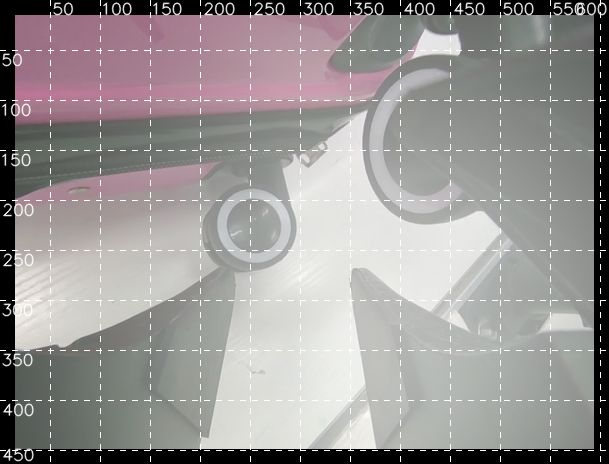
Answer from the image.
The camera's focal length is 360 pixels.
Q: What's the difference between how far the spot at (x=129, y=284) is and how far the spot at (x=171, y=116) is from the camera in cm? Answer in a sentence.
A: The range offset of the spot at (x=129, y=284) beyond the spot at (x=171, y=116) is 9.8 cm.
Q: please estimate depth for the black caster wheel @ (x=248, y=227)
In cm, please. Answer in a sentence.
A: From the viewpoint of this photo, the black caster wheel @ (x=248, y=227) is 22.8 cm away.
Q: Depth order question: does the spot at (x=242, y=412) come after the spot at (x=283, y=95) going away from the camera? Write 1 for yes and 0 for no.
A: 1
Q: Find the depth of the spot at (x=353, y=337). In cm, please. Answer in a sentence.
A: The spot at (x=353, y=337) lies at roughly 30.3 cm from the camera.
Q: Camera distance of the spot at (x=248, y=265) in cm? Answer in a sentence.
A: From where the picture was taken, the spot at (x=248, y=265) is about 22.6 cm away.
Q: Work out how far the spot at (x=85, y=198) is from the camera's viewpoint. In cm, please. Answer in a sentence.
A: From the viewpoint of this photo, the spot at (x=85, y=198) is 22.2 cm away.
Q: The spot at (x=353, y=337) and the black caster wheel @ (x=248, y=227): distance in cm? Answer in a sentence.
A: Between the spot at (x=353, y=337) and the black caster wheel @ (x=248, y=227), the distance is 14.1 cm.
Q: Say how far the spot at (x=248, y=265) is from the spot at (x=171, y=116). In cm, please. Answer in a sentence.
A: distance from the spot at (x=248, y=265) to the spot at (x=171, y=116) is roughly 11.4 cm
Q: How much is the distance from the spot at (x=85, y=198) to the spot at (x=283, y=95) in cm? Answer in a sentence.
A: The distance from the spot at (x=85, y=198) to the spot at (x=283, y=95) is 15.1 cm.
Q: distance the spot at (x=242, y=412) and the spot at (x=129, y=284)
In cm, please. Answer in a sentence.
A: As the crow flies, the spot at (x=242, y=412) to the spot at (x=129, y=284) is 11.5 cm.
